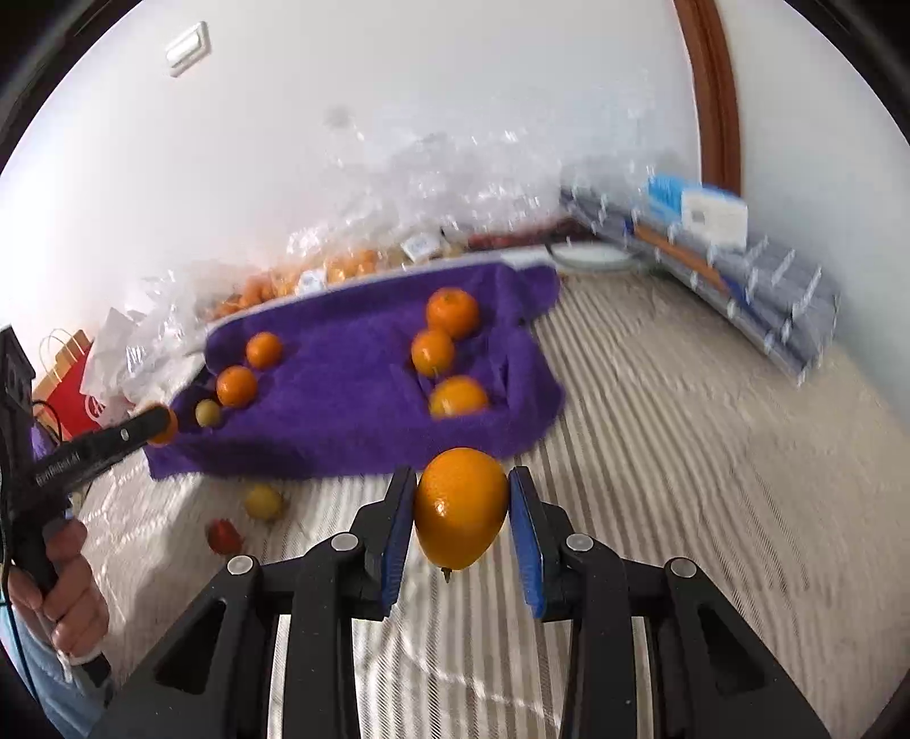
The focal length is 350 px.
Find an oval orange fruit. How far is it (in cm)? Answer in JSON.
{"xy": [461, 507], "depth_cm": 10.1}
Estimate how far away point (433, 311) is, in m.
0.27
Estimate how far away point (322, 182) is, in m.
0.43
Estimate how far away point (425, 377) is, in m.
0.25
